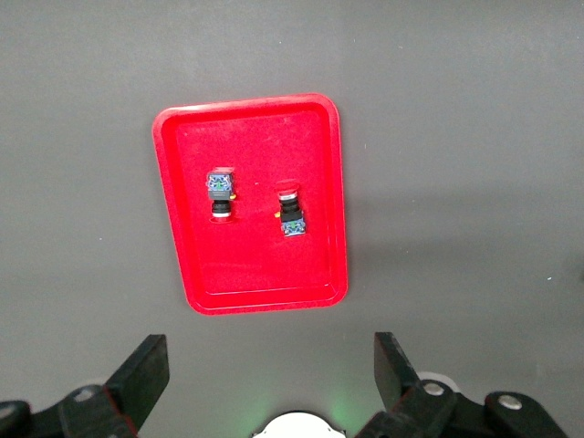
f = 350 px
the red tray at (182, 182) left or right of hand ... Left
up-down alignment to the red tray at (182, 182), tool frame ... 9.2 centimeters up
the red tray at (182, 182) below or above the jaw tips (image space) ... Above
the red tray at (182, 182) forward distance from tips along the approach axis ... 39.1 centimeters
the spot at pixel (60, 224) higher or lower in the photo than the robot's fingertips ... Higher
